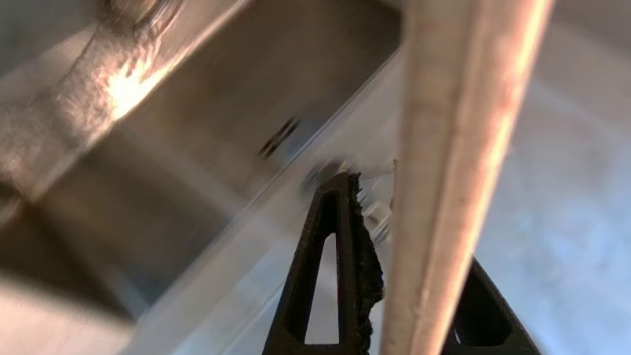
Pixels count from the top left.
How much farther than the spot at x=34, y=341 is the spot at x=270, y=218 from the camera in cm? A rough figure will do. 19 centimetres
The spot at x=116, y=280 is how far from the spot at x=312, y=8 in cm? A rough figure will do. 40 centimetres
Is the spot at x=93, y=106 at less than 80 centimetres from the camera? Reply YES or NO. YES
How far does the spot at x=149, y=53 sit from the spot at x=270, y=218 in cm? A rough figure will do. 24 centimetres
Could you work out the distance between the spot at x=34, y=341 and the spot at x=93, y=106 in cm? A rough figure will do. 28 centimetres
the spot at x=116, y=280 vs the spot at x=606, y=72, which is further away The spot at x=606, y=72
